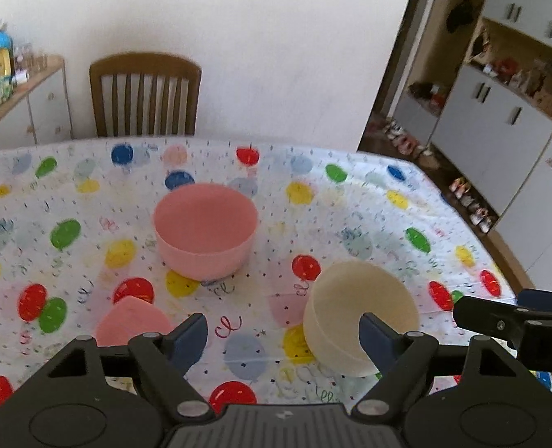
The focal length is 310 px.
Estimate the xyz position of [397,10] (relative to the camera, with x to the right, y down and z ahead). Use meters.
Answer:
(0.479, -0.878, 0.953)

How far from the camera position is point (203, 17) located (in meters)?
0.89

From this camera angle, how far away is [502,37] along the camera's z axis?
1.64 metres

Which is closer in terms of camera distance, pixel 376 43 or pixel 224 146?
pixel 224 146

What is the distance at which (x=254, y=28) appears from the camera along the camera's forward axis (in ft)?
3.15

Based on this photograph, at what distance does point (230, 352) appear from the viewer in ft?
0.88

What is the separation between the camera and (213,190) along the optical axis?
0.35 meters

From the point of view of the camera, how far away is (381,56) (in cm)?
110.2

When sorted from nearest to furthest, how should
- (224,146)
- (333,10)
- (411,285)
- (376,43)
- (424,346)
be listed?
(424,346)
(411,285)
(224,146)
(333,10)
(376,43)

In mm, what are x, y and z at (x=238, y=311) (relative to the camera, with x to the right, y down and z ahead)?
(-38, 88, 301)

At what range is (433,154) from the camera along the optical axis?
240.2cm

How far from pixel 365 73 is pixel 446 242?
0.97 metres

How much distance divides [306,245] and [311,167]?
0.603ft

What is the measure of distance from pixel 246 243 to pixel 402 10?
1234mm

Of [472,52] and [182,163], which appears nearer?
[182,163]

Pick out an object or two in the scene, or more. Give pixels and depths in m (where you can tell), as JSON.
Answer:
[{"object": "pink bowl", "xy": [204, 234], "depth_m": 0.357}, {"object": "cluttered sideboard", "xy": [12, 90]}, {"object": "balloon-print tablecloth", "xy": [369, 201], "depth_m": 0.489}, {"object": "cream bowl", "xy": [360, 312]}, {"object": "wooden chair", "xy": [143, 94], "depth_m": 1.011}]

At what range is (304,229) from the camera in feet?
1.35

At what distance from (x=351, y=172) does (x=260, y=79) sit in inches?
30.17
